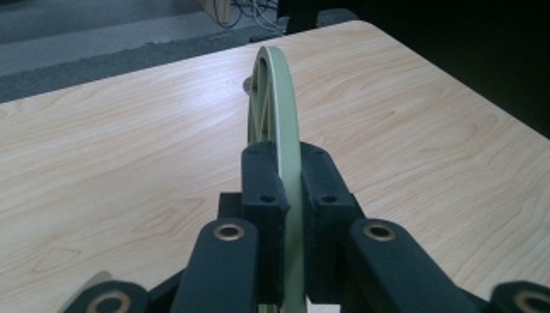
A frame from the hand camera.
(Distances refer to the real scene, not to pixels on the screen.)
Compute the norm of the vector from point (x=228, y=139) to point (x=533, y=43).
Roughly 78.1 cm.

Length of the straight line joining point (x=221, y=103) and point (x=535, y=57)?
Roughly 75.7 cm.

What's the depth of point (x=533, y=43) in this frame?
Roughly 81.9 cm.

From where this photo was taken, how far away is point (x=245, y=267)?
Roughly 6.2 cm.

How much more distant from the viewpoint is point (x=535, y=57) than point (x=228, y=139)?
Roughly 46.5 cm.

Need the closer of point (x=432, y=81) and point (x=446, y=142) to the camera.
Point (x=446, y=142).

